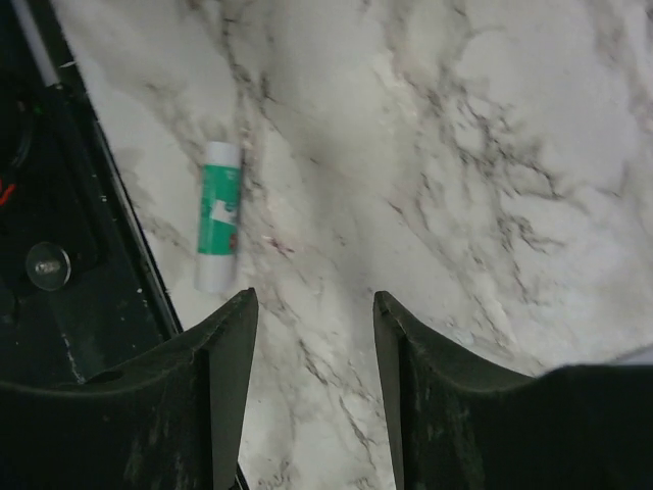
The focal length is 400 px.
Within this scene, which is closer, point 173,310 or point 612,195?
point 612,195

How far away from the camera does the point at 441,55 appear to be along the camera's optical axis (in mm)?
206

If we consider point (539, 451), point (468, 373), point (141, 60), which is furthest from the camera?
point (141, 60)

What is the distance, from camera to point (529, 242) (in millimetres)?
209

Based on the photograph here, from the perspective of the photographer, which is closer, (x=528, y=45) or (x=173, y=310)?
(x=528, y=45)

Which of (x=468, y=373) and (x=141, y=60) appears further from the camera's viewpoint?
(x=141, y=60)

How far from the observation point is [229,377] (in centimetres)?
10.9

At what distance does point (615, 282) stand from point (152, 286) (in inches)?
10.17

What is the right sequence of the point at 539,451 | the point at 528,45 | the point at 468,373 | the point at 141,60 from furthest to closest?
1. the point at 141,60
2. the point at 528,45
3. the point at 468,373
4. the point at 539,451

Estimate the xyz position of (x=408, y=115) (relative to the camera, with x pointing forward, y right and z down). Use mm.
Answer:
(211, 42, -70)

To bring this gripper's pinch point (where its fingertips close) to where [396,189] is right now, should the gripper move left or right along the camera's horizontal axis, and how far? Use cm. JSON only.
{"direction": "right", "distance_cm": 4.2}

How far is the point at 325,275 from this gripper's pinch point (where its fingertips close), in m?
0.077

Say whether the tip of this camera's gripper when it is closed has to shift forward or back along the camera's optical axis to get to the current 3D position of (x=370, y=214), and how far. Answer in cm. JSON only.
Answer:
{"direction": "forward", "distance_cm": 7.0}

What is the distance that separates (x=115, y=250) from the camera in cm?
24.2

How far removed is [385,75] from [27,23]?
21.4cm

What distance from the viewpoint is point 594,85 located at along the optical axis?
19.7 cm

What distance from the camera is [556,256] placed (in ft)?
0.681

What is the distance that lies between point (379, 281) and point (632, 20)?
178 mm

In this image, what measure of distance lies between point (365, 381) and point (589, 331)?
122 millimetres

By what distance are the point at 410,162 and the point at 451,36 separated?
0.067 m

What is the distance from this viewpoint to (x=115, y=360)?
0.248 m

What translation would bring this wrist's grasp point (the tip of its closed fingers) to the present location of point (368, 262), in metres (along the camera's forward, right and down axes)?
(0.073, 0.028, -0.011)

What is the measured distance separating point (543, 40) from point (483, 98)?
0.040 m

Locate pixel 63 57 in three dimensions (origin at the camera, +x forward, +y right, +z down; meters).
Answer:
(0.235, -0.158, -0.113)

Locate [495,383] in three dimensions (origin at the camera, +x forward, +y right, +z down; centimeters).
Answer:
(6.5, 2.7, 2.2)

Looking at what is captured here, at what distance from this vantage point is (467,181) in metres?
0.210

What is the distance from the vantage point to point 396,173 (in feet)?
0.706
